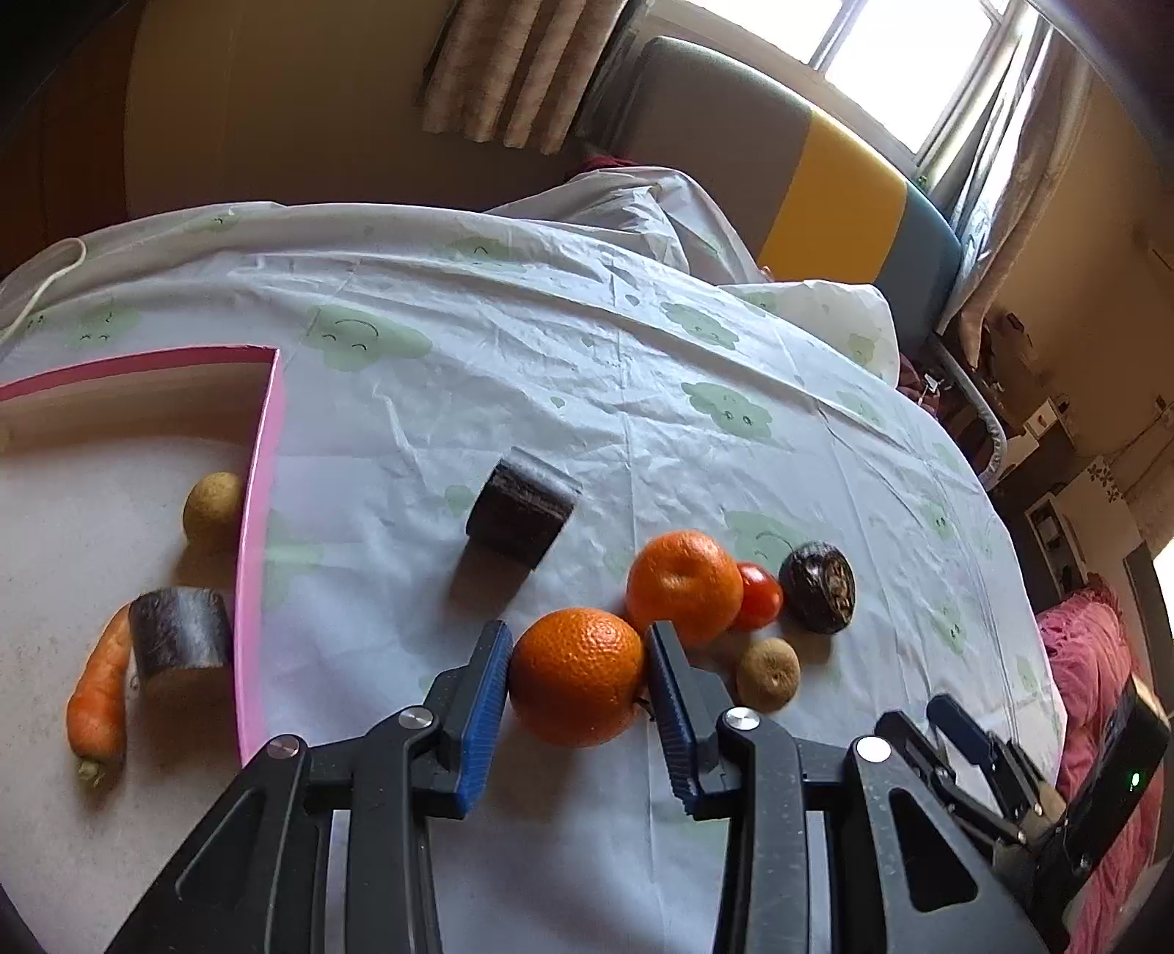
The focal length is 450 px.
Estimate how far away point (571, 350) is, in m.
0.238
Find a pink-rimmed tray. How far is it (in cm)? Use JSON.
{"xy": [254, 588], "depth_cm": 10.4}
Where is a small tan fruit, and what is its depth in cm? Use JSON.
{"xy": [769, 674], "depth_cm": 14.3}
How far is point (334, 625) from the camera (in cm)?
12.2
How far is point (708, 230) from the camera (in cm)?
59.3
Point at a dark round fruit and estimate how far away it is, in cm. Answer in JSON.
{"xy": [819, 588], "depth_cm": 17.5}
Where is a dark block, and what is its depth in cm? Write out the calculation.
Position in the image: (523, 518)
Edges: (483, 488), (561, 530)
Size in pixels = √((561 - 483)² + (530 - 488)²) = 89 px
True size ≈ 2.7 cm
Depth = focal length × true size / size in pixels = 450 × 2.7 / 89 = 13.7 cm
